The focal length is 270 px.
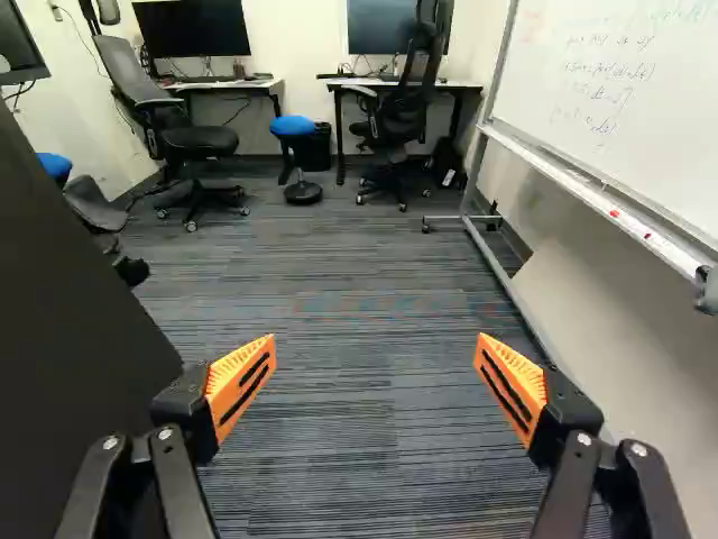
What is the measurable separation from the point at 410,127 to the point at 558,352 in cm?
163.6

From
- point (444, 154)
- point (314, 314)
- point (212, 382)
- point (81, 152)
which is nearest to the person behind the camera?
point (212, 382)

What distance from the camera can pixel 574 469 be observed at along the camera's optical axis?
90mm

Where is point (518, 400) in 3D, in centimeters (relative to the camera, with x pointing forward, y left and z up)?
(12.9, -7.3, -5.8)

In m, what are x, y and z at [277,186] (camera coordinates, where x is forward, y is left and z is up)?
(2.416, 0.829, 0.859)

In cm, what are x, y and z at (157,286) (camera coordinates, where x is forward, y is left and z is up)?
(141.9, 113.6, -2.9)

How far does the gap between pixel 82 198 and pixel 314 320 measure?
5.962 ft

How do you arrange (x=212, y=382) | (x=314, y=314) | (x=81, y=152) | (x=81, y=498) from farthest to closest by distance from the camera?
(x=81, y=152)
(x=314, y=314)
(x=212, y=382)
(x=81, y=498)

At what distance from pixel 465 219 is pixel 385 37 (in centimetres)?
160.9

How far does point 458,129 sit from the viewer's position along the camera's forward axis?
2.595 meters

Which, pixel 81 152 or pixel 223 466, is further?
pixel 81 152

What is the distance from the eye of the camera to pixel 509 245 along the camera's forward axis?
5.725 feet

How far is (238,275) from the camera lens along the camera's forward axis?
150.4 cm

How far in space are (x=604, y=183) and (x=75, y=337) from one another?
55.17 inches

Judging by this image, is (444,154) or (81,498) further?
(444,154)

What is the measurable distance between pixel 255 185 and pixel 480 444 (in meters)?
2.527

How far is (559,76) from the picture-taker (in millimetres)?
918

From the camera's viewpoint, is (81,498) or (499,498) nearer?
(81,498)

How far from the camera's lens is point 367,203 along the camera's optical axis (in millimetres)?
2193

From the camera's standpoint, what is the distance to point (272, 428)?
0.914 metres

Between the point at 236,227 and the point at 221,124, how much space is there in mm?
1468

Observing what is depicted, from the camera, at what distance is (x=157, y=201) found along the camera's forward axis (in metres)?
2.169

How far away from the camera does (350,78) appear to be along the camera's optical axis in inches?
89.85
